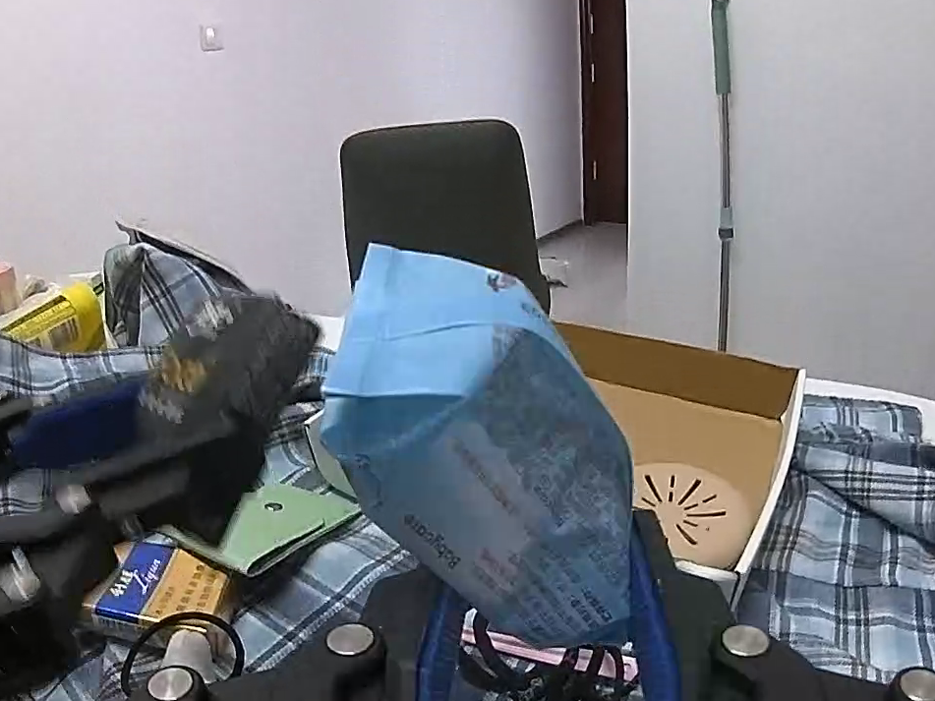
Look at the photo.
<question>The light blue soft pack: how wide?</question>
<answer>about 3.7cm</answer>
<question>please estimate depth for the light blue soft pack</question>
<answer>about 7.7cm</answer>
